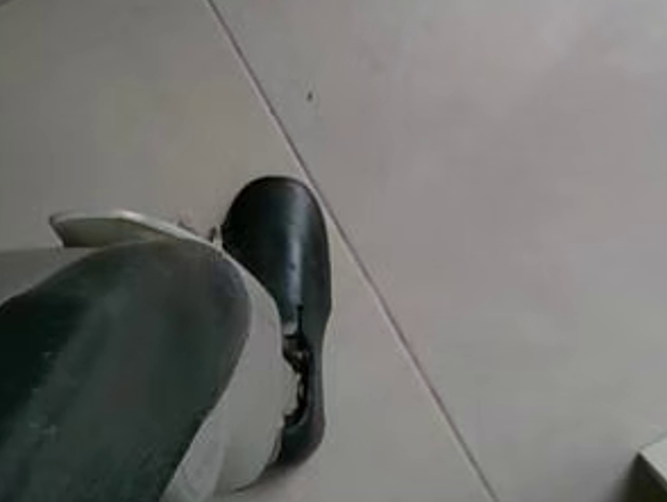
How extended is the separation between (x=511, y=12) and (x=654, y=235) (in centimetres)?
19.2

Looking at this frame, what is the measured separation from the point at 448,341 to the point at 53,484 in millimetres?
606

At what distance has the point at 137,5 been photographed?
0.667 m

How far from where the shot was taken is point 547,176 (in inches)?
25.63

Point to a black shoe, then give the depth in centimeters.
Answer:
(286, 300), 61.3 centimeters

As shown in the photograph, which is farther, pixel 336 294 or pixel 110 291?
pixel 336 294

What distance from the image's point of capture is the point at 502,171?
65.3 centimetres

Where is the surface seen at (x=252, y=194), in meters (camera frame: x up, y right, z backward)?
(0.040, -0.055, -0.651)

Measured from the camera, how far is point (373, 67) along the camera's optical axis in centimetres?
65.7

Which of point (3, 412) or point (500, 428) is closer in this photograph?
point (3, 412)

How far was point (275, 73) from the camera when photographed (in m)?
0.663

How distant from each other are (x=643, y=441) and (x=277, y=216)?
1.014 ft

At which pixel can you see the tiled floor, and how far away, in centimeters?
[450, 76], 65.3 centimeters

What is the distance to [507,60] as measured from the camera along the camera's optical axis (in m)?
0.649

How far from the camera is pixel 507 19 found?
64.7 cm

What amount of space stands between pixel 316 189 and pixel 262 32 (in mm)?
120

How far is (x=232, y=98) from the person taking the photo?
2.185 feet

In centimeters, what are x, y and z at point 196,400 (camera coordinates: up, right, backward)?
(-1.6, -1.4, -10.2)
